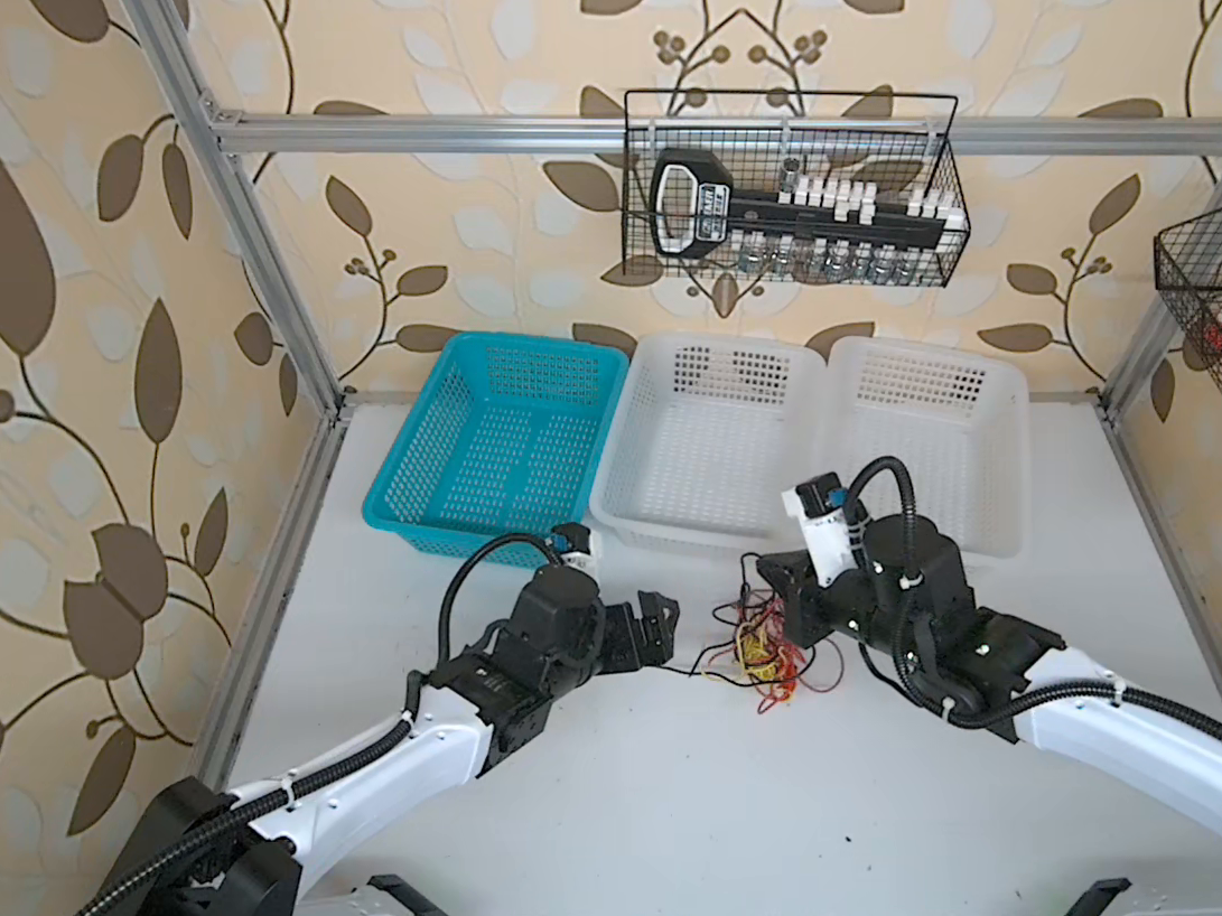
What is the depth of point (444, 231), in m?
1.045
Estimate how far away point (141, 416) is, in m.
0.844
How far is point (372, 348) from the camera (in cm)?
120.1
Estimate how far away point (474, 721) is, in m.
0.587
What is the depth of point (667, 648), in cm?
77.1
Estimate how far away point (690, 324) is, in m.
1.153
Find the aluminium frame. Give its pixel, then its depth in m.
(260, 227), 1.028 m
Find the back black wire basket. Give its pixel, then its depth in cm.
(720, 185), 83.1 cm
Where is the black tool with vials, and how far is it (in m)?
(823, 225), 0.838 m
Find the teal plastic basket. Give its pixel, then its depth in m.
(509, 440), 1.176 m
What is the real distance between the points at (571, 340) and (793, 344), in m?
0.316
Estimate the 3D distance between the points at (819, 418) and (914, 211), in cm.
29.7
